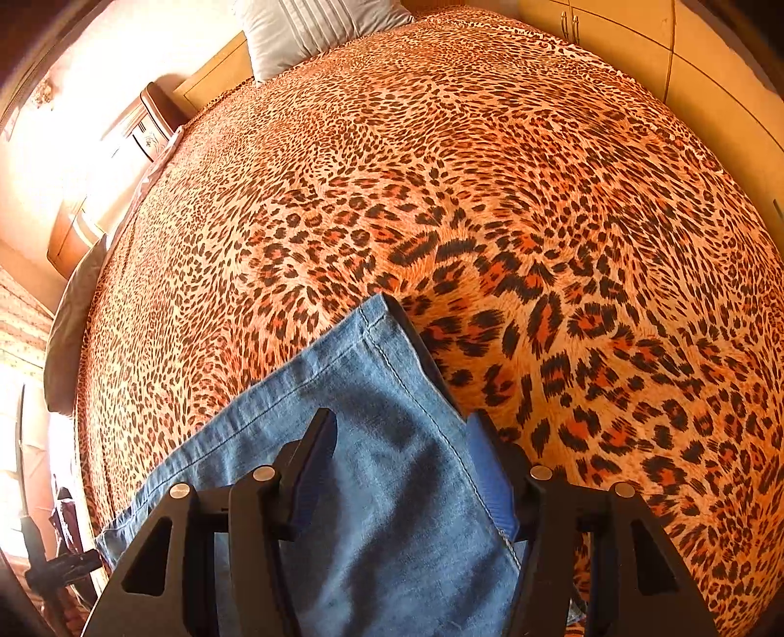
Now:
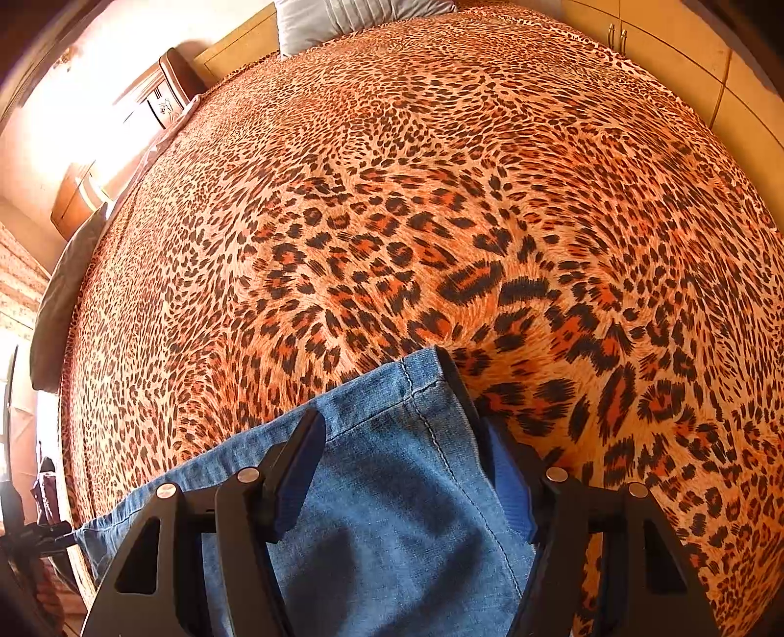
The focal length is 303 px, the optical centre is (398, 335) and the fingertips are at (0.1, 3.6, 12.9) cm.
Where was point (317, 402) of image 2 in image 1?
[302, 354]
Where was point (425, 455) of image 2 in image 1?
[383, 377]
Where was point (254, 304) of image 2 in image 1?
[251, 292]
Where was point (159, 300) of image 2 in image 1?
[169, 306]
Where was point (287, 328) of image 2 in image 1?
[278, 306]
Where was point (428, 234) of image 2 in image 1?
[381, 220]
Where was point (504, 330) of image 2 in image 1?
[441, 279]
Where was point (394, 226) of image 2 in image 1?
[355, 218]
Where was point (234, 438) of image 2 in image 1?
[238, 397]
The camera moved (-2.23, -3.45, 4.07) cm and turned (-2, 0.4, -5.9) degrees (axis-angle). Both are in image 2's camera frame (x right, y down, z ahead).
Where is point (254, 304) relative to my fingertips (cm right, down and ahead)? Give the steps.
Match in image 1: (251, 292)
Lens distortion: too large to triangulate
Estimated depth ~ 18.4 cm
Right of the camera ~ -9.5 cm
Down from the camera ~ -2.1 cm
From the fingertips = (right, down, depth) - fingertips = (-9.5, -2.1, 18.4) - (0.1, 3.6, 12.9) = (-9.6, -5.7, 5.5) cm
Is that point where the fingertips would close? no
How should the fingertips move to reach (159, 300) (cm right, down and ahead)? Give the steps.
Match in image 1: (169, 306)
Lens distortion: too large to triangulate
Estimated depth ~ 22.9 cm
Right of the camera ~ -23.7 cm
Down from the camera ~ -3.5 cm
From the fingertips = (right, down, depth) - fingertips = (-23.7, -3.5, 22.9) - (0.1, 3.6, 12.9) = (-23.8, -7.1, 10.0) cm
Is that point where the fingertips would close? no
